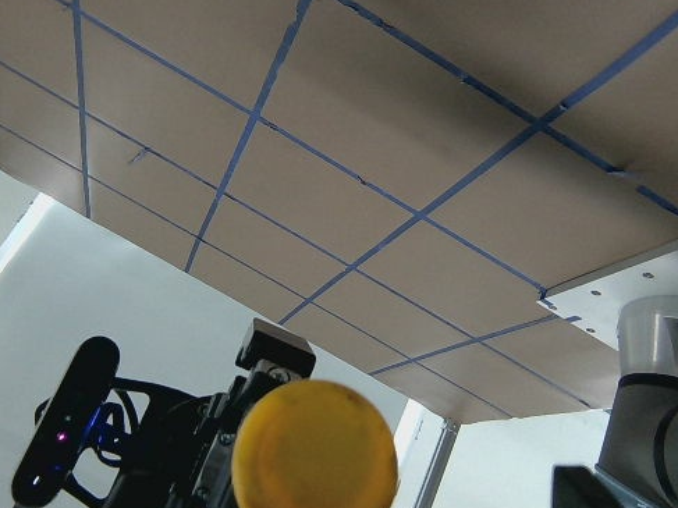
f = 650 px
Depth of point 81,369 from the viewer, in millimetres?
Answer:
316mm.
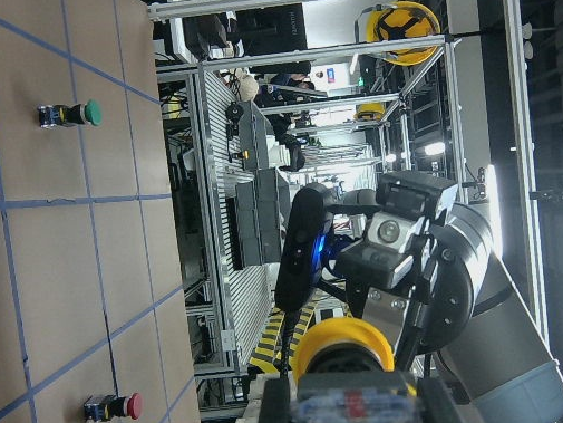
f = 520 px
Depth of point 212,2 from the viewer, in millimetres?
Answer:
1317mm.
